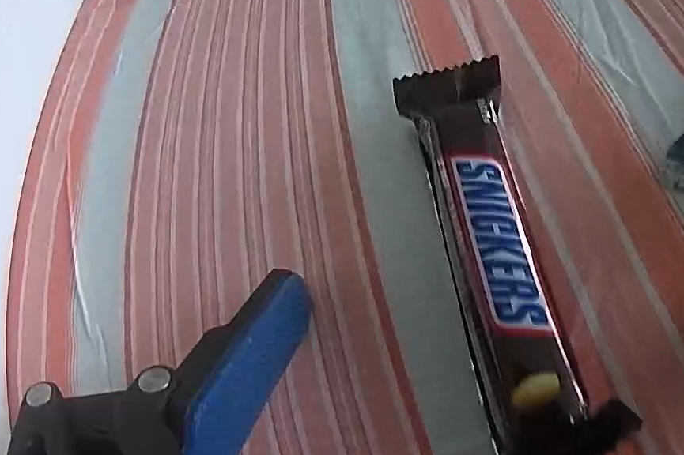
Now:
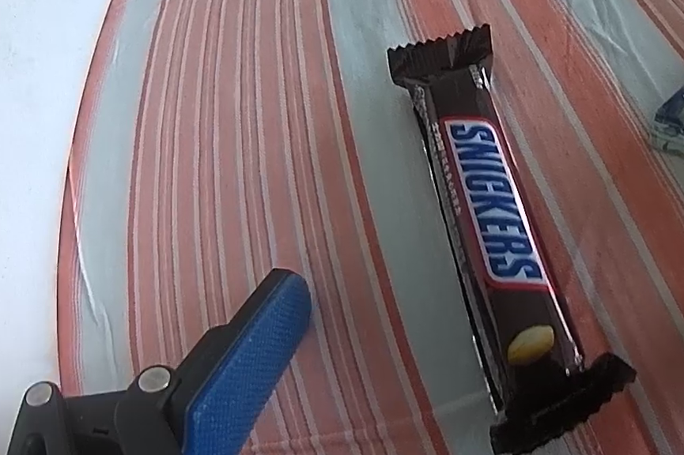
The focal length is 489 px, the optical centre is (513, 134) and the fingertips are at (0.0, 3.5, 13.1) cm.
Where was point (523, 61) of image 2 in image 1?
[532, 91]
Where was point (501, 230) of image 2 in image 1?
[507, 273]
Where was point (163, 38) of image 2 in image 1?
[166, 52]
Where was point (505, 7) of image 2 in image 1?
[514, 34]
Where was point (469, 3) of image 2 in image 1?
[477, 30]
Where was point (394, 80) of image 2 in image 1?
[400, 110]
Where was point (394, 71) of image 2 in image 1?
[399, 101]
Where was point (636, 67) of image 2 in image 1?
[648, 101]
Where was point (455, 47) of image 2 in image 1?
[463, 78]
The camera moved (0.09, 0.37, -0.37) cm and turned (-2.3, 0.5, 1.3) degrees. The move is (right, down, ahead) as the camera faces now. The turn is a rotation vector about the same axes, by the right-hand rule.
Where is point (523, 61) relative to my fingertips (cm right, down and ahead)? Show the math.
Match in image 1: (532, 91)
Lens distortion: small
Corrected for the turn = (532, 91) rotated by (2.3, -0.5, -1.3) degrees = (527, 71)
Parallax in y = 71 − 61 = 10 px
Pixels from centre = 71 − 134 = -63 px
Depth = (focal length × move down − pixels from centre × move ahead) / parallax = (489 × 0.37 − (-63) × (-0.37)) / 10 = (180.93 − 23.31) / 10 = 157.62 / 10 = 15.8 cm
Right of the camera = (x − centre x) × depth / focal length = (523 − 513) × 15.8 / 489 = 0.3 cm
Down from the camera = (y − centre y) × depth / focal length = (61 − 134) × 15.8 / 489 = -2.4 cm
Offset = (right, down, depth) − fingertips = (0.3, -2.4, 15.8) − (0.0, 3.5, 13.1) = (0.3, -5.9, 2.7) cm
Between the fingers? no
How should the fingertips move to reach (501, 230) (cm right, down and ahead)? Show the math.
Match in image 1: (507, 273)
Lens distortion: too large to triangulate
Estimated depth ≈ 10.3 cm
Right of the camera = (x − centre x) × depth / focal length = (501 − 513) × 10.3 / 489 = -0.3 cm
Down from the camera = (y − centre y) × depth / focal length = (230 − 134) × 10.3 / 489 = 2.0 cm
Offset = (right, down, depth) − fingertips = (-0.3, 2.0, 10.3) − (0.0, 3.5, 13.1) = (-0.3, -1.5, -2.8) cm
Between the fingers? no
